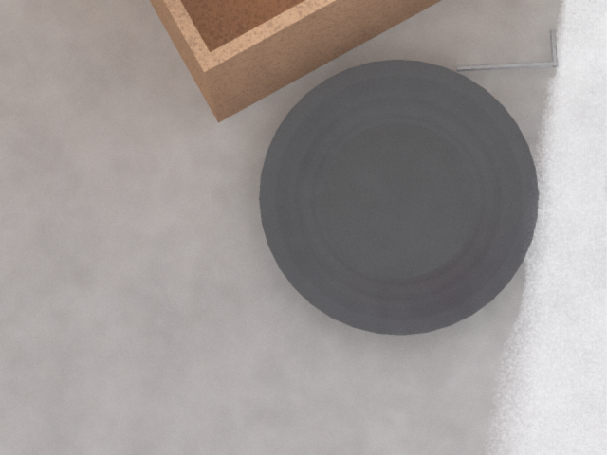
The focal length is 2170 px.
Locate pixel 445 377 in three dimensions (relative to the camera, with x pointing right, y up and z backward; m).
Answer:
(0.102, -0.108, -1.556)

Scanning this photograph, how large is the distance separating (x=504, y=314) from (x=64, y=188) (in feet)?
1.091

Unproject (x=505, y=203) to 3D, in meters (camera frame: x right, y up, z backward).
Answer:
(0.146, 0.017, -1.561)

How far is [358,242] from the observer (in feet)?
5.144

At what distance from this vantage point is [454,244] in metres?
1.566

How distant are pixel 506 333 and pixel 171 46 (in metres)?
0.323

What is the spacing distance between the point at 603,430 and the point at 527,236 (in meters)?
0.149

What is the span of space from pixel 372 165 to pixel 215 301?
5.94 inches

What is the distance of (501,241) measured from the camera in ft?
5.106

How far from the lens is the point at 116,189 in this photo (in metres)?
1.581

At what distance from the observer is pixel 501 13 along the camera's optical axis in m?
1.595

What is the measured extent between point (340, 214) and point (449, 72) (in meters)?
0.130

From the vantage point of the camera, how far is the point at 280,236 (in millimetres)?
1555

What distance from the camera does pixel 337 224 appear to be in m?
1.570

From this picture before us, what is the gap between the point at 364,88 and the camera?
1.573 metres

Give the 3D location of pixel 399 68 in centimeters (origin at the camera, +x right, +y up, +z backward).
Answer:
(7.0, 11.5, -157.0)

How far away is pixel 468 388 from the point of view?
1.555m

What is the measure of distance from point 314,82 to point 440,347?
0.215 m
